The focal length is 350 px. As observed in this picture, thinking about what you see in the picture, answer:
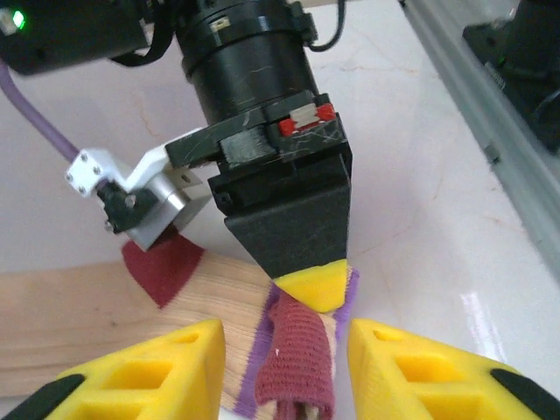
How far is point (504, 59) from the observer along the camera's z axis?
31.5 cm

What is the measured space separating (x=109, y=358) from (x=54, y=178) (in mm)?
310

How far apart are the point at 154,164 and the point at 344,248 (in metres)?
0.098

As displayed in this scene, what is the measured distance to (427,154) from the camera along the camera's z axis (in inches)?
10.51

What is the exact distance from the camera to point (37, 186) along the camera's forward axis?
31.5 centimetres

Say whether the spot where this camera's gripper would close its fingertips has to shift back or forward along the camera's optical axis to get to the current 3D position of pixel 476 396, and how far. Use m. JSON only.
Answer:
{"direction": "back", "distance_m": 0.036}

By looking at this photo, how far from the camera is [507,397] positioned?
5.6 cm

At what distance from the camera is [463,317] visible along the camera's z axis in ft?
0.602

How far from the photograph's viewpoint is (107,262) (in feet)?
0.800

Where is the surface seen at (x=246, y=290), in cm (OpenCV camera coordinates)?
(-2.1, 4.9, 20.8)

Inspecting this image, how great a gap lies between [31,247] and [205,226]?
0.140m

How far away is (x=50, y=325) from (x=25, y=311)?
0.086 feet

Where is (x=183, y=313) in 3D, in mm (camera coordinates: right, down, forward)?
(-59, 63, 208)

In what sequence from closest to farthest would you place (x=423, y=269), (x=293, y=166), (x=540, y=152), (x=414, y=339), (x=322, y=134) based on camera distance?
(x=414, y=339), (x=322, y=134), (x=293, y=166), (x=423, y=269), (x=540, y=152)

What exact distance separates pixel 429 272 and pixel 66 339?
0.735 ft

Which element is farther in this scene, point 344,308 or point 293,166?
point 344,308

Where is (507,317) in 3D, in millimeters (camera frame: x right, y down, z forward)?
(120, 57, 180)

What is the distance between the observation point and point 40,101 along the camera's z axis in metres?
0.430

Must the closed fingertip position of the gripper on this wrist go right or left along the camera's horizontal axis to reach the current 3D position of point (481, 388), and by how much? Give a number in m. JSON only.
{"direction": "right", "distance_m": 0.033}

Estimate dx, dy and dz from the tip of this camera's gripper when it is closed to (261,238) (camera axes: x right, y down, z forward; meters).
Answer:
(-0.010, -0.022, 0.061)

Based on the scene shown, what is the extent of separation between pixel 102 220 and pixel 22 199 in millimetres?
98

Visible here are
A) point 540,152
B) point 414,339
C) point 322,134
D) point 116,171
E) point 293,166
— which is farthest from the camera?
point 540,152

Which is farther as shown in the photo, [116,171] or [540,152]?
[540,152]

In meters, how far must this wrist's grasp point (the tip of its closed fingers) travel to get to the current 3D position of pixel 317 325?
0.075

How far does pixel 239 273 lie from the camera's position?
0.708 ft

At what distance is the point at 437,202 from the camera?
0.235 metres

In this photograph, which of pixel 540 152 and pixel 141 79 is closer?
pixel 540 152
